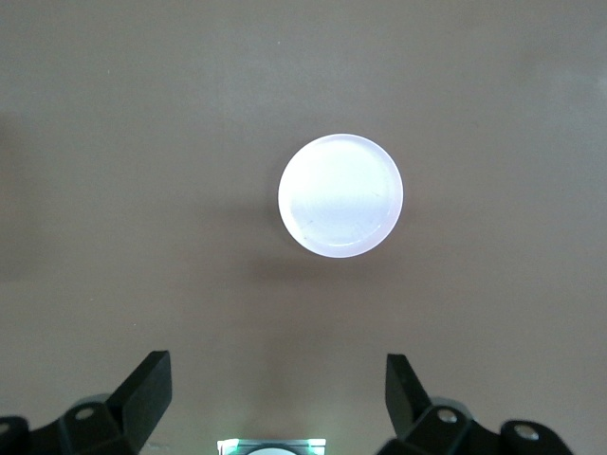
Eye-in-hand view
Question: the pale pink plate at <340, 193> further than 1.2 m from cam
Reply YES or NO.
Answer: NO

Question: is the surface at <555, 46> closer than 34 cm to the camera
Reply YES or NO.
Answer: NO

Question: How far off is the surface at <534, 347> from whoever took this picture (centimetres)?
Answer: About 63.2 cm

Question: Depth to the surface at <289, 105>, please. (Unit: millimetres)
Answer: About 529 mm

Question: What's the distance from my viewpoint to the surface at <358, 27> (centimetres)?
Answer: About 50.7 cm

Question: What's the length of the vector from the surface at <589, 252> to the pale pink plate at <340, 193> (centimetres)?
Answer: About 42.5 cm

